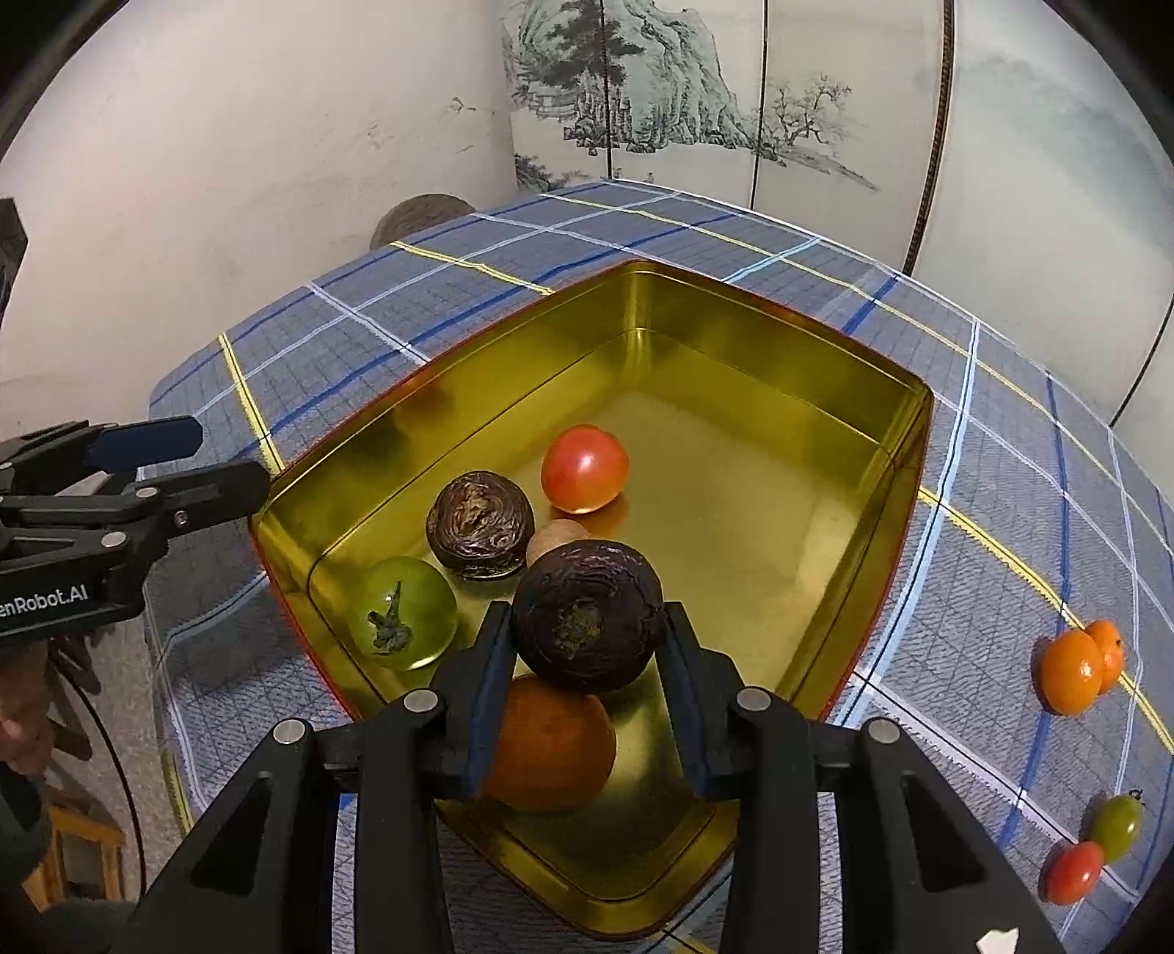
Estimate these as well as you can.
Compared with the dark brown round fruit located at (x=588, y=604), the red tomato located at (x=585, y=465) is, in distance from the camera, farther.
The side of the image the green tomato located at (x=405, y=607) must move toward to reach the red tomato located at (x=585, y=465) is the right.
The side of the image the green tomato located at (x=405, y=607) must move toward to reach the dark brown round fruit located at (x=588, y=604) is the right.
